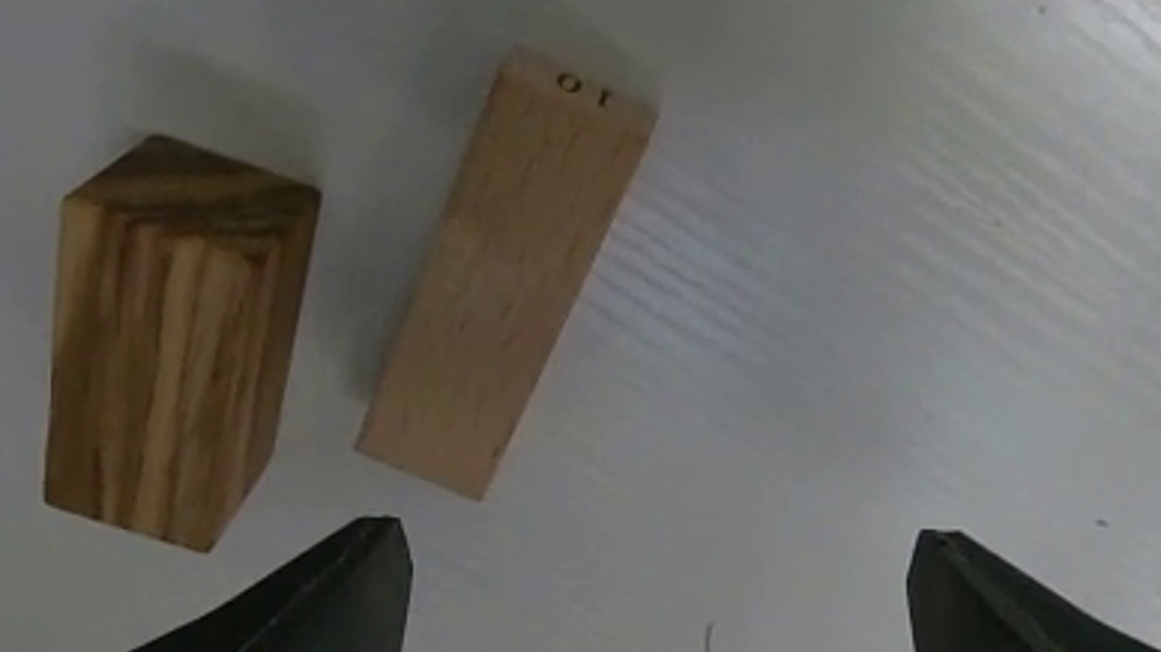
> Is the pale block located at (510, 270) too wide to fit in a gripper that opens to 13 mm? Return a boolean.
True
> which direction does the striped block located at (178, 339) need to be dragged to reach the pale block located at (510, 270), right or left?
right
